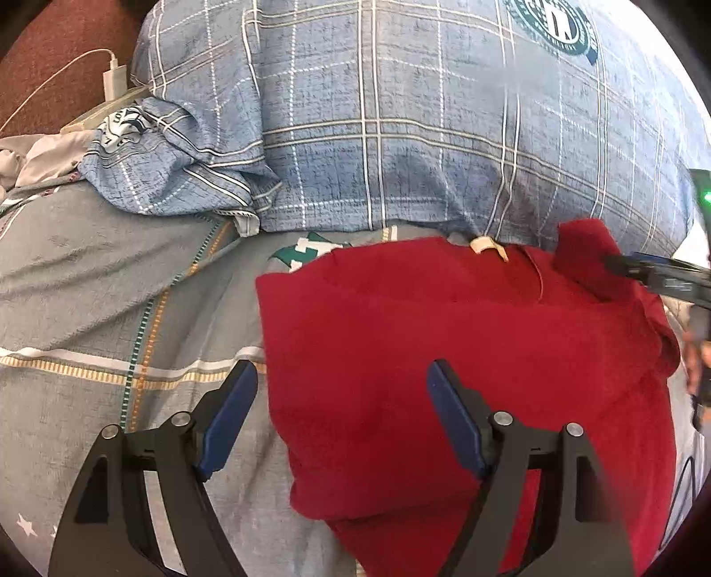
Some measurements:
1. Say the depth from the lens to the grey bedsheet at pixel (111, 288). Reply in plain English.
The grey bedsheet at pixel (111, 288) lies at roughly 0.14 m from the camera.
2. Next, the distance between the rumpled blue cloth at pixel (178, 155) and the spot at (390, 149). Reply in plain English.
The distance separating the rumpled blue cloth at pixel (178, 155) and the spot at (390, 149) is roughly 0.20 m.
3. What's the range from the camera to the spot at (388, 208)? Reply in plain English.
The spot at (388, 208) lies at roughly 0.28 m from the camera.
